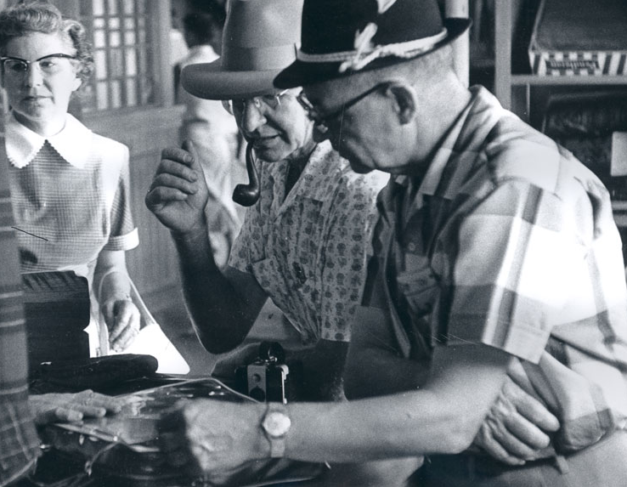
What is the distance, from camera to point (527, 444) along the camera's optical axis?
1466mm

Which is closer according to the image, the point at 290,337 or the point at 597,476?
the point at 597,476

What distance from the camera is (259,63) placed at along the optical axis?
1.61 m

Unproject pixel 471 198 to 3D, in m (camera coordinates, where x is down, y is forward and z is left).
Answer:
(-0.06, 1.37, -0.22)

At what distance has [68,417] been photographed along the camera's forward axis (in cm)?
157

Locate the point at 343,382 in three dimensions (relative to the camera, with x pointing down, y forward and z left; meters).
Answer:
(0.23, 1.62, -0.05)

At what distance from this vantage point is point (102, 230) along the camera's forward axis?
5.93 ft

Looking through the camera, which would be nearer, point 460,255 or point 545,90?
point 460,255

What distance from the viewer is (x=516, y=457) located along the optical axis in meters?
1.48

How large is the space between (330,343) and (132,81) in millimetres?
600

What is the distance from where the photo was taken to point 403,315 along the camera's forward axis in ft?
4.99

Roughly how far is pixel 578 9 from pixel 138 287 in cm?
93

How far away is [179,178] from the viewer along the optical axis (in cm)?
172

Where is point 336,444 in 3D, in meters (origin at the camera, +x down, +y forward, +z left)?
(0.29, 1.41, -0.03)

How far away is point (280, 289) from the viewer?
5.91 feet

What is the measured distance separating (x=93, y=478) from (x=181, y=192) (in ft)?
1.74

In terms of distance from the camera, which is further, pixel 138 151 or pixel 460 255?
pixel 138 151

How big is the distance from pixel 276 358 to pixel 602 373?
530mm

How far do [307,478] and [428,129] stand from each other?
1.80 ft

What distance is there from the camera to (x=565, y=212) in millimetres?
1367

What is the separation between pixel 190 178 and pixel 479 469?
690mm
